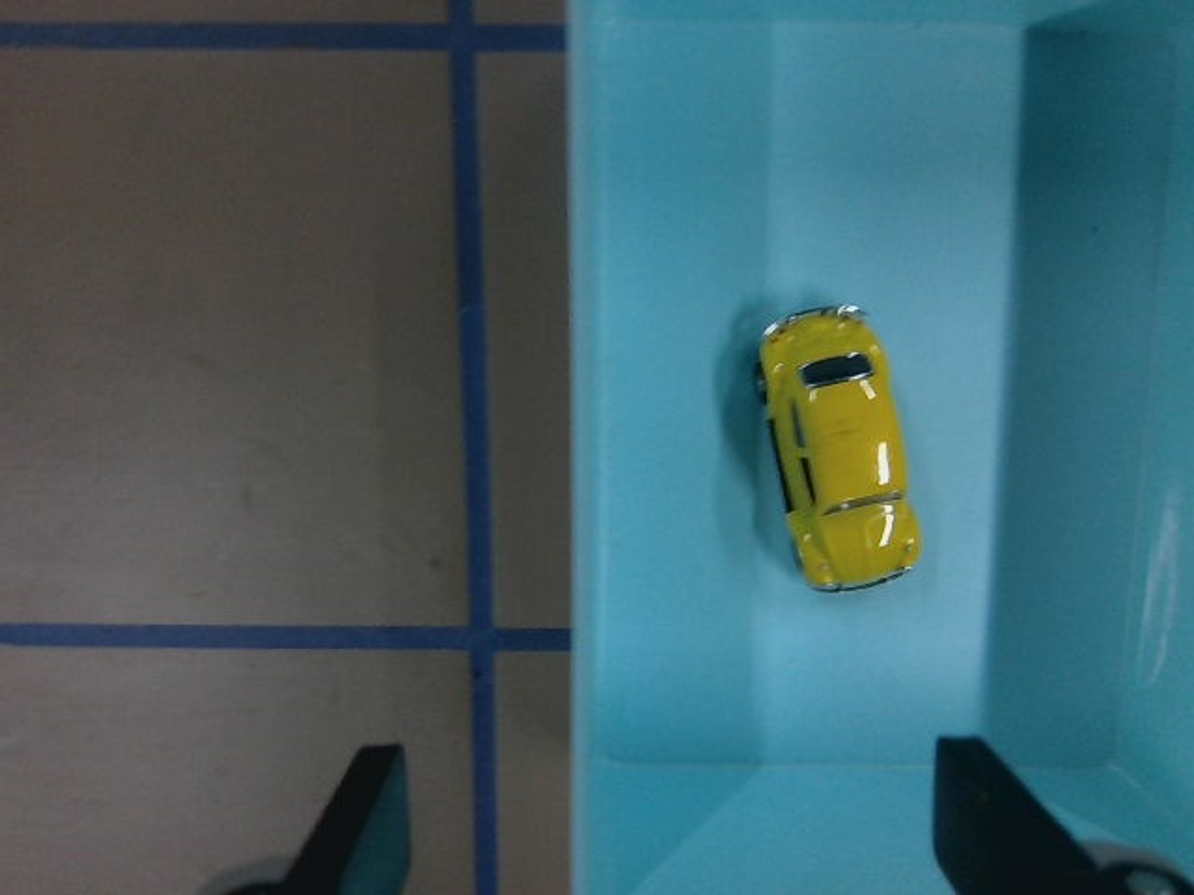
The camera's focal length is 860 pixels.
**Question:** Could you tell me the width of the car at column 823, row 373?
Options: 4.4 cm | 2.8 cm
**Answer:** 4.4 cm

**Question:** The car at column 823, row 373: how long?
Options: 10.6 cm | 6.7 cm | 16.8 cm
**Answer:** 10.6 cm

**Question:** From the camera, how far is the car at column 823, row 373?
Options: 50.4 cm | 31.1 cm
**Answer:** 31.1 cm

